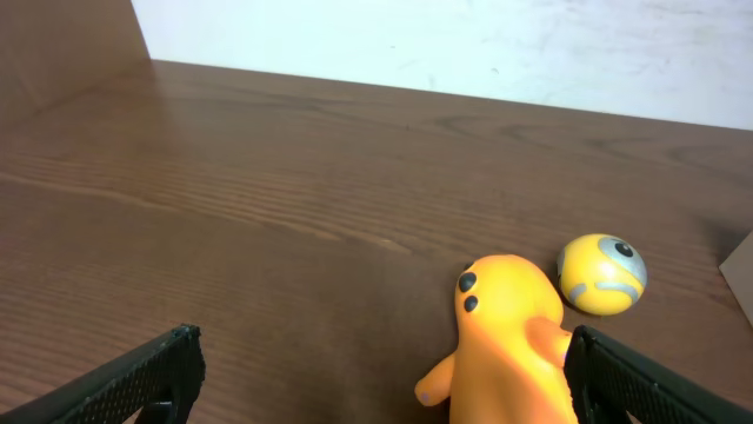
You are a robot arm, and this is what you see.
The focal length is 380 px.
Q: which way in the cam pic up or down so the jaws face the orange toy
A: Go down.
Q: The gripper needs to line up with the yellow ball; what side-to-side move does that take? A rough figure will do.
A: For the yellow ball: 0.15 meters right.
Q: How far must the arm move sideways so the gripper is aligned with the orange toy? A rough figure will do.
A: Estimate: 0.06 meters right.
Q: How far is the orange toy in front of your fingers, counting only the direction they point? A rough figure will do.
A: The orange toy is 0.06 meters ahead.
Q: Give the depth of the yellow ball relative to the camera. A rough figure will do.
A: 0.25 meters or so.
